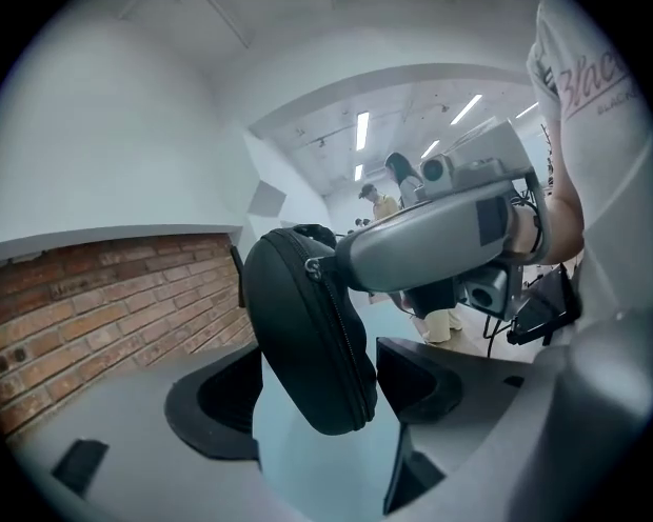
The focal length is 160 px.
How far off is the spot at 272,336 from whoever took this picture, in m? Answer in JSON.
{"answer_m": 0.068}
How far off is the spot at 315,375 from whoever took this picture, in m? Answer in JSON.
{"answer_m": 0.063}
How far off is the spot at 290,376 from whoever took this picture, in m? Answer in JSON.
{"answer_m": 0.068}
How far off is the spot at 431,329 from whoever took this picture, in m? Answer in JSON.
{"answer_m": 1.088}
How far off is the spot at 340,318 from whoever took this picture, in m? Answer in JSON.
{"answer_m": 0.068}
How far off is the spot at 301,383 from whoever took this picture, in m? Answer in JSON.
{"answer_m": 0.066}
